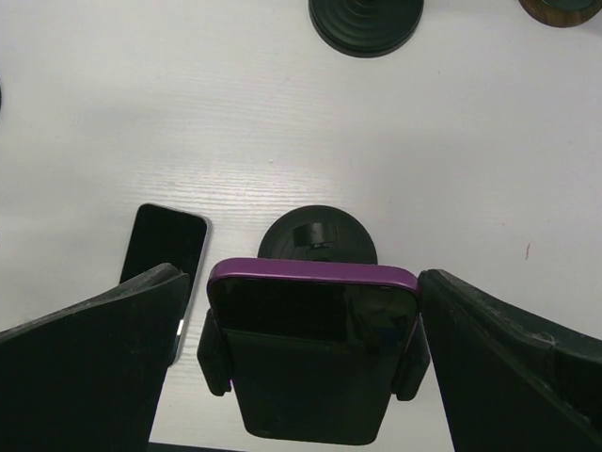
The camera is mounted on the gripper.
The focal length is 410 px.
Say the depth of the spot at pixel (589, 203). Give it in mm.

The spot at pixel (589, 203) appears at a camera distance of 387 millimetres.

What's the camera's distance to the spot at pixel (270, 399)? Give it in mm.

The depth of the spot at pixel (270, 399) is 182 millimetres.

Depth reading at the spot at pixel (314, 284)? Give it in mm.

The depth of the spot at pixel (314, 284) is 129 millimetres.

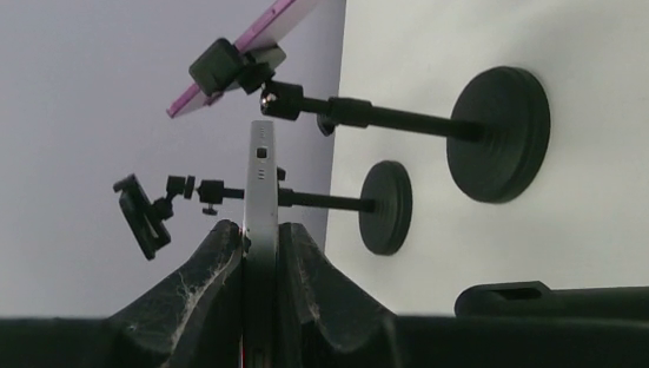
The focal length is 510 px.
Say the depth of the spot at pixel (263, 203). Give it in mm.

The spot at pixel (263, 203) appears at a camera distance of 128 millimetres.

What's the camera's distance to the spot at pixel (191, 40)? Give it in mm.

The depth of the spot at pixel (191, 40) is 807 millimetres.

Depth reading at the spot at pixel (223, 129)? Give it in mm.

The depth of the spot at pixel (223, 129) is 826 millimetres.

